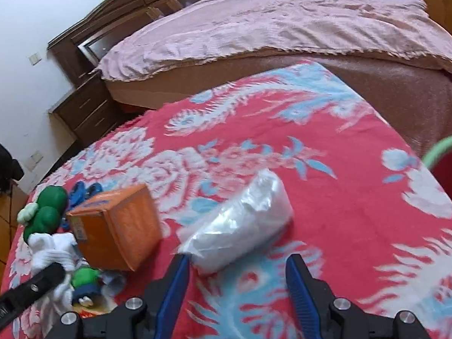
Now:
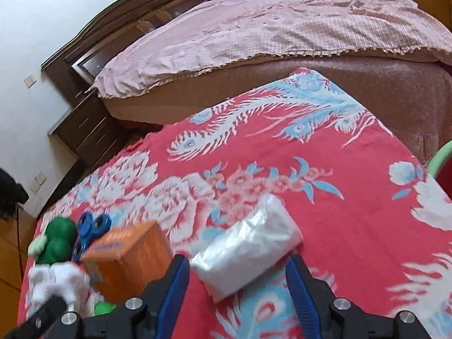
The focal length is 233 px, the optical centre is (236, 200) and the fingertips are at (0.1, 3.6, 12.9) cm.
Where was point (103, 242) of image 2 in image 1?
[91, 200]
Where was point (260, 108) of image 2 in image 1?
[260, 92]
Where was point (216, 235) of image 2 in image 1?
[206, 207]
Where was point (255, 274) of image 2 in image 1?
[243, 249]
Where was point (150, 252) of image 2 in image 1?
[137, 215]
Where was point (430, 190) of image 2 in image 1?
[424, 178]
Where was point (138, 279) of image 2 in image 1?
[121, 237]
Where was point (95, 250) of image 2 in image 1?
[82, 207]
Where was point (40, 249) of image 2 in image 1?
[30, 215]
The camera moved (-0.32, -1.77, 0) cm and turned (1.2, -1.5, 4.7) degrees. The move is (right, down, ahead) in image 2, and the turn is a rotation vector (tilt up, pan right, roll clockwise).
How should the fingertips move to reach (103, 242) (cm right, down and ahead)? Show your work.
In image 1: (91, 200)
Lens distortion: too large to triangulate
Estimated depth: about 14.2 cm
Right of the camera: about -9.3 cm
Down from the camera: about 2.9 cm
From the fingertips = (right, down, depth) - fingertips = (-9.3, 2.9, 14.2) - (0.1, 3.6, 12.9) = (-9.4, -0.7, 1.3) cm
Between the fingers? no
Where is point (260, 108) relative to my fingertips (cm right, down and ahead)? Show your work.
In image 1: (260, 92)
Lens distortion: too large to triangulate
Estimated depth: about 25.9 cm
Right of the camera: about 2.8 cm
Down from the camera: about -10.8 cm
From the fingertips = (right, down, depth) - fingertips = (2.8, -10.8, 25.9) - (0.1, 3.6, 12.9) = (2.7, -14.4, 13.0) cm
Between the fingers? no
